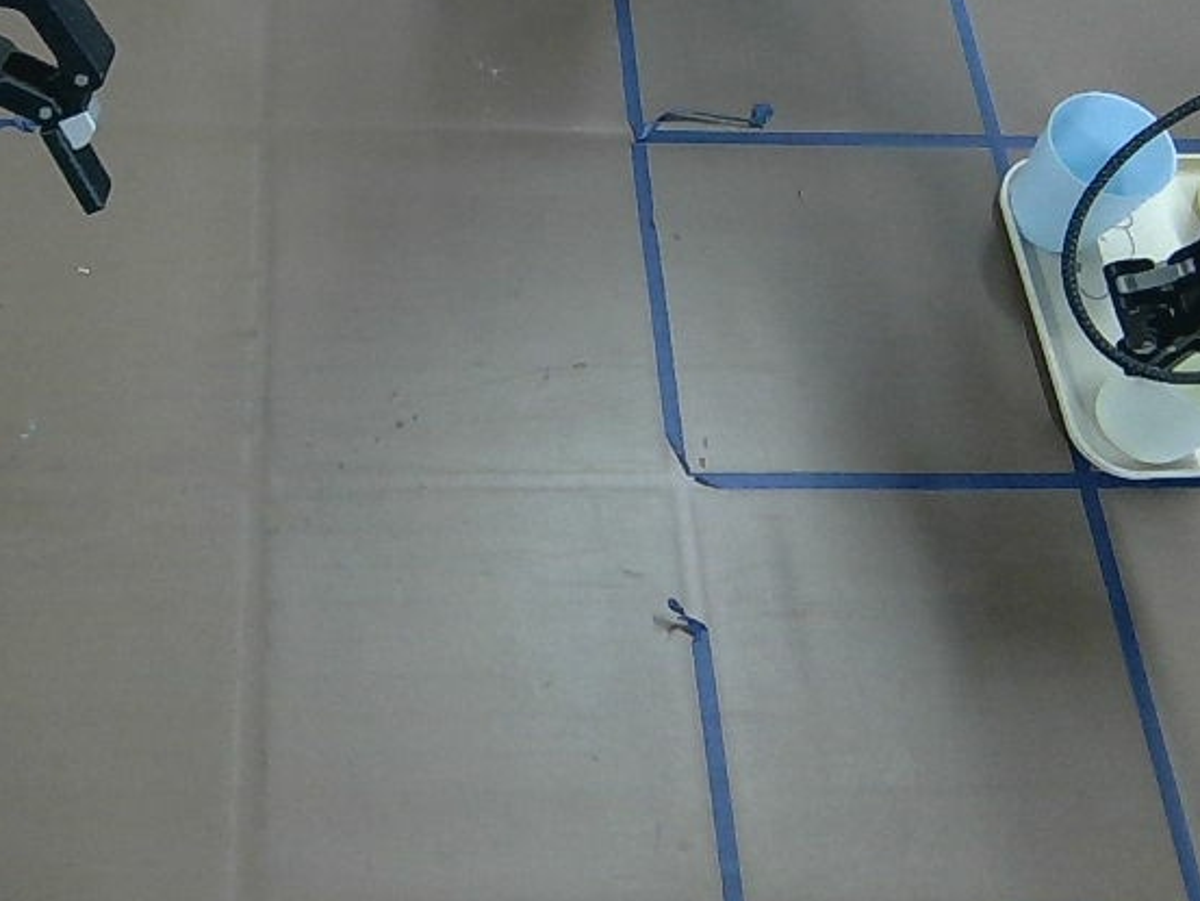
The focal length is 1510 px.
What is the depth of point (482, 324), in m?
0.910
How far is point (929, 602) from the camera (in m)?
0.837
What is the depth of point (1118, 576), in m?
0.852
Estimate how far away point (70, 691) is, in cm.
79.2
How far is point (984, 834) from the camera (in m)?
0.775
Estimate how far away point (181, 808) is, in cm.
76.6
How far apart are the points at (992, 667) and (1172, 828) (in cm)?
11.3
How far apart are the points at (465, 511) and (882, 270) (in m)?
0.312
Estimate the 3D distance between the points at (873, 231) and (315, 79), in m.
0.369
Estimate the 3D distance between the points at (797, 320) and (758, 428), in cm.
7.8
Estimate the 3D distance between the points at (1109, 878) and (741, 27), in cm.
55.6
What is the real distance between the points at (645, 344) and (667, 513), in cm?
10.6
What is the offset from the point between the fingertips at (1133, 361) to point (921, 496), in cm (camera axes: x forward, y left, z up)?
2.8, 10.8, -7.9
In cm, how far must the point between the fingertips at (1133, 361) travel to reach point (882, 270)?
15.7
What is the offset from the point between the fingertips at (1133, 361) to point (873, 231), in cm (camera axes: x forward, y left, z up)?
11.6, 10.7, 7.4
